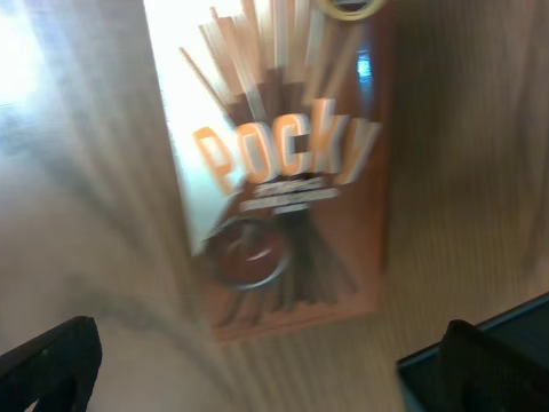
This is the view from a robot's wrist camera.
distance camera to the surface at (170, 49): 4.3 inches
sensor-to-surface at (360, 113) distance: 5.1 inches
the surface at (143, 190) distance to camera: 5.7 inches
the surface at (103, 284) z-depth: 6.2 inches
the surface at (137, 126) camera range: 5.4 inches
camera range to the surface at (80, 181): 5.4 inches
